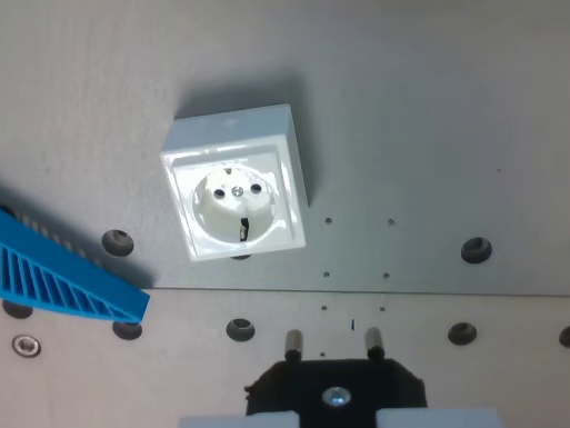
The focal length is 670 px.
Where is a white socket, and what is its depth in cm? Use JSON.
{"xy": [231, 162], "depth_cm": 31.7}
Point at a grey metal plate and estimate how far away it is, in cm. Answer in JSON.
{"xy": [468, 106], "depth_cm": 35.6}
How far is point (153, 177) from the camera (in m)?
0.377
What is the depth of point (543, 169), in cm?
37.4
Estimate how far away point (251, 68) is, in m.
0.345
